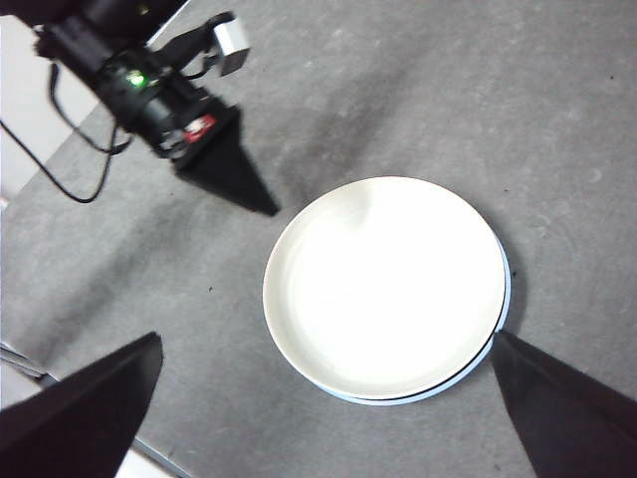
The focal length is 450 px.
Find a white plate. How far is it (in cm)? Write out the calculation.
Pixel: (383, 283)
Endpoints: (264, 288), (505, 288)
Span in pixels = 505 - 264 = 241 px
Actual span: about 20.5 cm
Distance from the camera = focal length * actual span / span in pixels = 450 * 20.5 / 241 = 38.3 cm
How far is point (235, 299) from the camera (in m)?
0.456
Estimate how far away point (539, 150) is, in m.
0.424
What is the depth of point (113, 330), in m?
0.493
